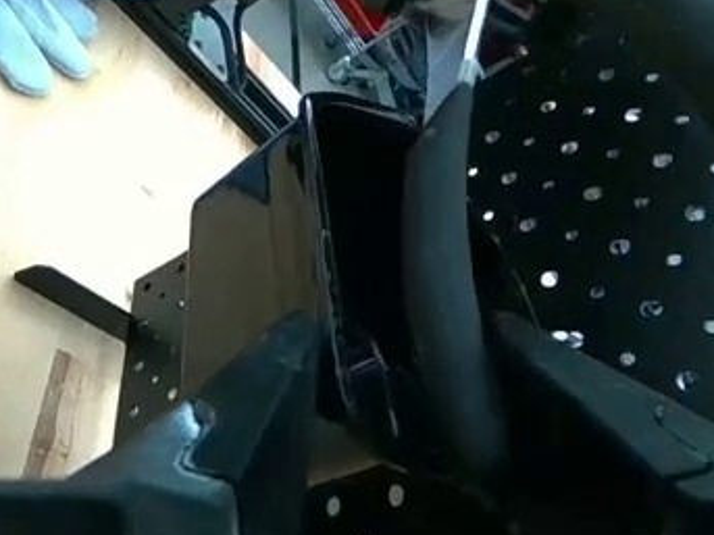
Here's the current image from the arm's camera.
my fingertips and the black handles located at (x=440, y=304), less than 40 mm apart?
yes
